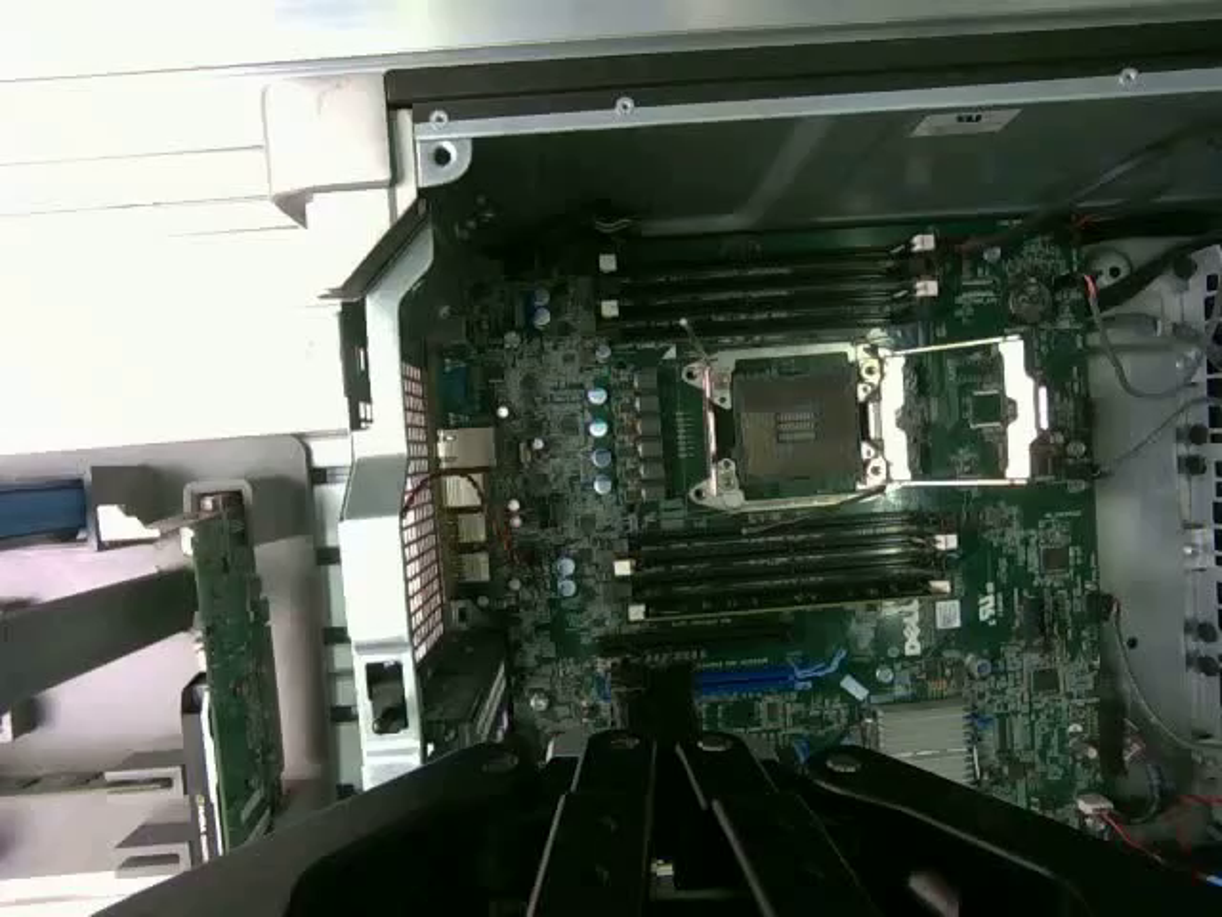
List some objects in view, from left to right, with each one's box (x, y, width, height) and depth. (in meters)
green computer motherboard: [426, 225, 674, 595]; 0.353 m
silver heatsink: [878, 697, 94, 86]; 0.354 m

